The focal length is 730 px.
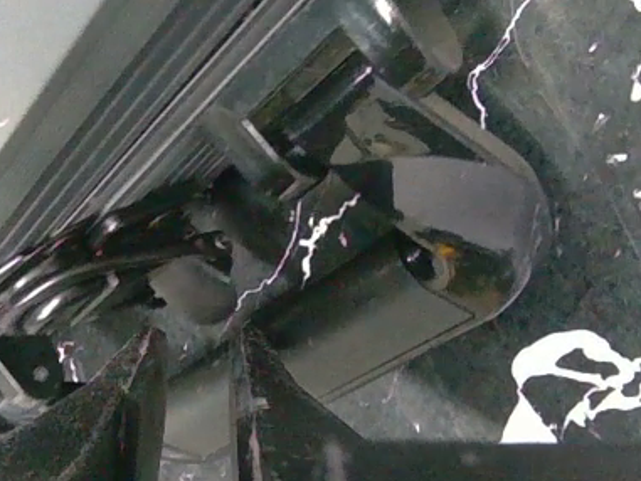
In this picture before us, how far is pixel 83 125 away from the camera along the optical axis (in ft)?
0.283

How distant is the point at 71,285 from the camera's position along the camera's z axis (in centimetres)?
12.5

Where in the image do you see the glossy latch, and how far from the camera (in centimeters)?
(392, 266), 13.4 centimeters

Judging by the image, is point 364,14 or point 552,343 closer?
point 364,14

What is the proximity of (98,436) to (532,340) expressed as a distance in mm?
95

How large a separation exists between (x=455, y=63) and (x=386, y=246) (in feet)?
0.145

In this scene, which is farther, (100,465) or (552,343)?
(552,343)

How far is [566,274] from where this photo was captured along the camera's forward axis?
143 mm

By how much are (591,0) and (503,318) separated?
6.1 centimetres

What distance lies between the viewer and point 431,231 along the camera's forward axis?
0.400 ft

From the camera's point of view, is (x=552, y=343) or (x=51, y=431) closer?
(x=51, y=431)

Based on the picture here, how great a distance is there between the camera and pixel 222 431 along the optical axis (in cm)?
17.6

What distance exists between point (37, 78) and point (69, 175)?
3.1cm

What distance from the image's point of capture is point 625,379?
0.144 metres

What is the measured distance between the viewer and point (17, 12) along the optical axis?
6.4 centimetres

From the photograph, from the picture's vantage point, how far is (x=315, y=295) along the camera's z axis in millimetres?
147

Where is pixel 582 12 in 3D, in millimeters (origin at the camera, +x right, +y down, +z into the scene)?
(43, -38, 129)

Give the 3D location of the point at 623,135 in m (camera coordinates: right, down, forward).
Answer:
(0.051, -0.018, 0.132)
